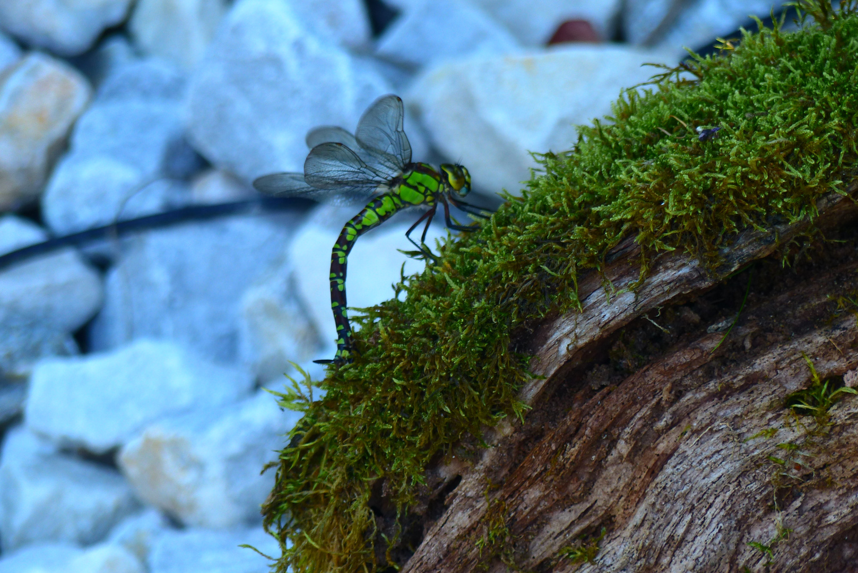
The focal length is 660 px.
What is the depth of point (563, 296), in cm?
12.8
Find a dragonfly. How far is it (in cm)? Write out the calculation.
Pixel: (371, 187)
Opposite edges: (318, 362), (400, 100)
Span in pixels = sqrt((400 - 318)**2 + (362 - 100)**2) = 275 px
Actual span ~ 6.4 cm
Distance from the camera = focal length * actual span / span in pixels = 660 * 6.4 / 275 = 15.4 cm
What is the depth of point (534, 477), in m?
0.14
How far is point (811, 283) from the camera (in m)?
0.13
